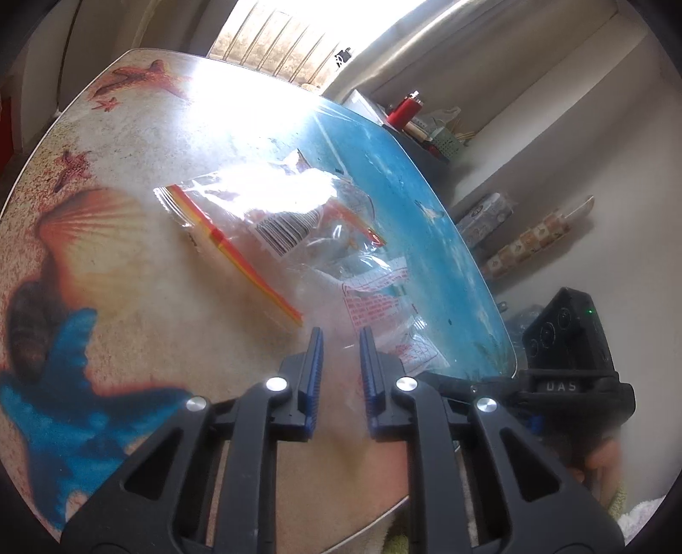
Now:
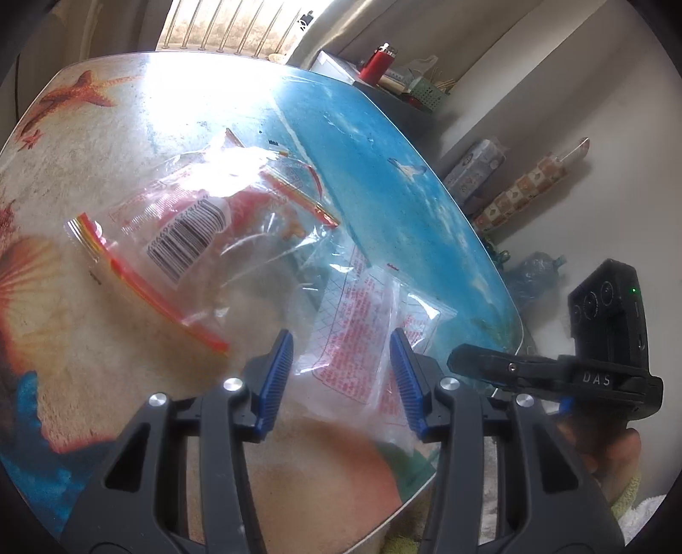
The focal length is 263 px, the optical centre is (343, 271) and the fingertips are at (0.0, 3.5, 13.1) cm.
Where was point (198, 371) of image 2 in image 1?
[271, 336]
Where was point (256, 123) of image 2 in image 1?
[314, 151]
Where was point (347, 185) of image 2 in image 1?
[384, 217]
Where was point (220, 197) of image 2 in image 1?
[315, 203]
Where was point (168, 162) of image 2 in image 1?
[249, 165]
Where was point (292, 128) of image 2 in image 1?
[342, 161]
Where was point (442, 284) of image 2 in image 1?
[452, 309]
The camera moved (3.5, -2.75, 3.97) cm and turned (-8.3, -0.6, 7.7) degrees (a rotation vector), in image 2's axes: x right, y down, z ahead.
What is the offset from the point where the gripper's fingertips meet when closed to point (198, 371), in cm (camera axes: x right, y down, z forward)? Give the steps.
Match in image 1: (271, 336)
Lens distortion: too large to triangulate
Depth by eye ≈ 10.6 cm
Right of the camera ≈ -7.0 cm
Down from the camera ≈ 4.8 cm
Offset = (right, down, depth) - fingertips = (-7.0, 4.8, 10.6) - (0.0, 3.5, 13.1) = (-7.0, 1.3, -2.5) cm
Between the fingers? no
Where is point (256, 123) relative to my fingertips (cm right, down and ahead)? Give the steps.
Match in image 1: (314, 151)
Lens distortion: too large to triangulate
Depth by eye ≈ 22.2 cm
Right of the camera ≈ -8.7 cm
Down from the camera ≈ -14.7 cm
Offset = (right, down, depth) - fingertips = (-8.7, -14.7, 22.2) - (0.0, 3.5, 13.1) = (-8.7, -18.2, 9.1) cm
Between the fingers? no
